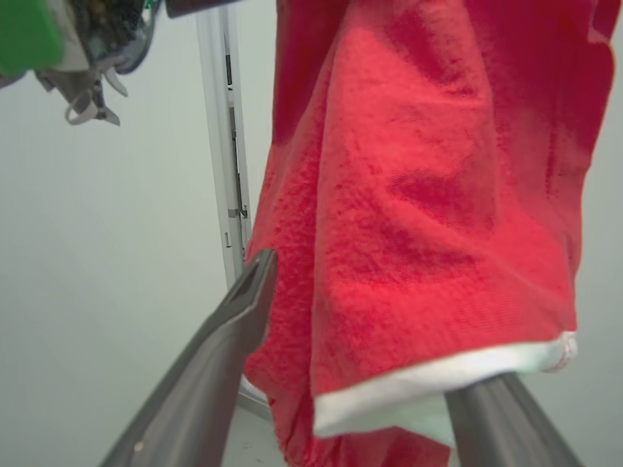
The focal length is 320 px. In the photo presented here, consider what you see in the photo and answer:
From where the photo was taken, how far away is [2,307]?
0.47m

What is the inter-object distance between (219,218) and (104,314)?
276 millimetres

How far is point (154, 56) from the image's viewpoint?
0.54 m

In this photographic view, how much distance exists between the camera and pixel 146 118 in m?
0.54

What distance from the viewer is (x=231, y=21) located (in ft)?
2.20

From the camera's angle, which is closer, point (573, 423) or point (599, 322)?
point (599, 322)

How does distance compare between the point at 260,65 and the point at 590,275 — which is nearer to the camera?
the point at 590,275

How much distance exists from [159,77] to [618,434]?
1.01 metres

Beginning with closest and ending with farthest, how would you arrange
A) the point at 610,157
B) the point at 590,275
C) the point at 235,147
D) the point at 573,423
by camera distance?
the point at 610,157 < the point at 590,275 < the point at 573,423 < the point at 235,147

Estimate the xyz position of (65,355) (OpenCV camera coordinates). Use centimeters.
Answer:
(-40.4, 20.0, 52.8)

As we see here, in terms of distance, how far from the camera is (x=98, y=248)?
0.53 meters

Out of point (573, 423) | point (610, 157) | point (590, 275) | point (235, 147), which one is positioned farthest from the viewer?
point (235, 147)

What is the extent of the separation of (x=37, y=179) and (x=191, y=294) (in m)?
0.33

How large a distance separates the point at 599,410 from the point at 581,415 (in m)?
0.03

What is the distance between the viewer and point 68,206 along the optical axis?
1.649 ft

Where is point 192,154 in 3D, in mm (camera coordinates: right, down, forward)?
(-231, -154, 628)

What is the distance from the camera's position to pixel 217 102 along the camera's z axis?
674 millimetres

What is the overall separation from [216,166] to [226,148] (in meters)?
0.07

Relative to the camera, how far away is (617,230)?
445 millimetres

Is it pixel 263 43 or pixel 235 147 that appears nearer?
pixel 263 43

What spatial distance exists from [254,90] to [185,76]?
6.11 inches

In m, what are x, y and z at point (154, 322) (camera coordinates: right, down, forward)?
(-0.296, 0.167, 0.611)

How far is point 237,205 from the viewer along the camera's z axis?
2.666ft
